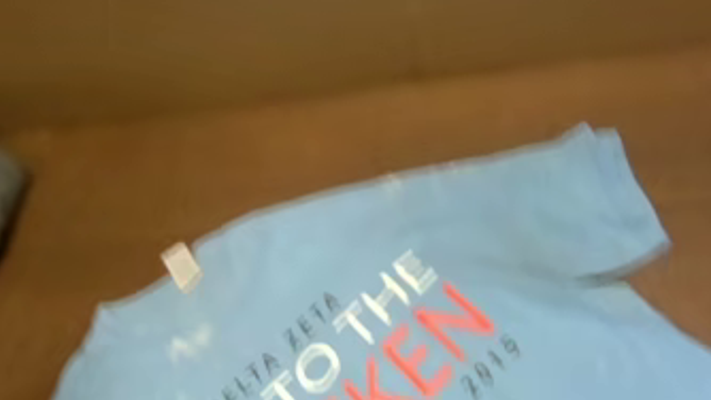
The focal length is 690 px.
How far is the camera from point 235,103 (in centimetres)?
75.2

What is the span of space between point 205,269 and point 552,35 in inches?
15.51

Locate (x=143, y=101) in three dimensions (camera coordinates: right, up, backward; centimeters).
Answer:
(-23.6, 11.0, -74.5)

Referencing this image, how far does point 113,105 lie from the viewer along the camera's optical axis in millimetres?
746

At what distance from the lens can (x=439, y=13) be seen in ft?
2.135

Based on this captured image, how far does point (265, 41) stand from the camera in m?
0.672

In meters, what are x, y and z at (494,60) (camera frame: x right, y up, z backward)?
(0.133, 0.137, -0.711)

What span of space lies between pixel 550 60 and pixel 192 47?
34.8 cm

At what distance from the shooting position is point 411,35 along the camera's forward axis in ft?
2.214

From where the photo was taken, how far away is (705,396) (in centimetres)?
53.1

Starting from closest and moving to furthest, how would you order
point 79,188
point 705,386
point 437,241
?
point 705,386, point 437,241, point 79,188

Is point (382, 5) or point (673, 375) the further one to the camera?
point (382, 5)

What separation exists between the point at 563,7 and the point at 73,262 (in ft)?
1.744

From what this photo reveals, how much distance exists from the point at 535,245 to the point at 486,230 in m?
0.042

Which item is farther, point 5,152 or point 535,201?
point 5,152

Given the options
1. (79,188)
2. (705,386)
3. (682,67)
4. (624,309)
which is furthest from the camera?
(79,188)

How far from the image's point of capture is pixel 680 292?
57.3 cm

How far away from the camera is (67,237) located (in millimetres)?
704

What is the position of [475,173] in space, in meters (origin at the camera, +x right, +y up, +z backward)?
(0.106, 0.024, -0.653)

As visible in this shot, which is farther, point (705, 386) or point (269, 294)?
point (269, 294)

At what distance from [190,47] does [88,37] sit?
0.101m

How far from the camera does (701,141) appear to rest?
0.634m

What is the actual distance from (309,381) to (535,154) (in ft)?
0.937
